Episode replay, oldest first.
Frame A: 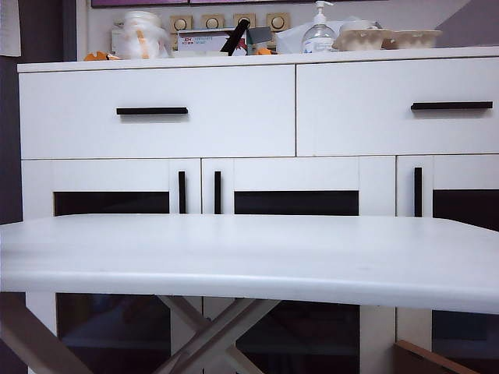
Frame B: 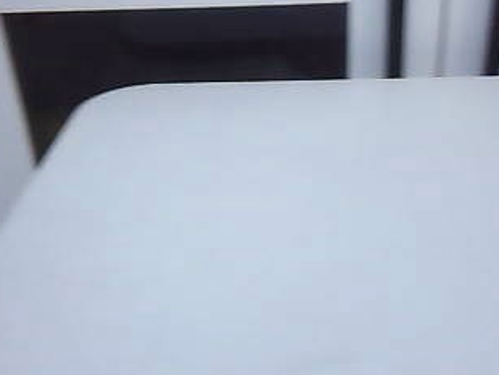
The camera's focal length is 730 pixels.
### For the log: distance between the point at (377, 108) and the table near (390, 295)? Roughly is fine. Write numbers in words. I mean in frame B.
nineteen centimetres

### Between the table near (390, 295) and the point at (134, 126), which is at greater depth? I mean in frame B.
the point at (134, 126)

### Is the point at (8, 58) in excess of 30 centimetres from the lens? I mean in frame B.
yes

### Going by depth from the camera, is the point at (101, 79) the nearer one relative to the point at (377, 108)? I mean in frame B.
no

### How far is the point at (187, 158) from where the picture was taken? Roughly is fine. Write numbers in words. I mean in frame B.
forty-three centimetres

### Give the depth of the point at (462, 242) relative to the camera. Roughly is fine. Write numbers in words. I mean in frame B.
thirty-four centimetres

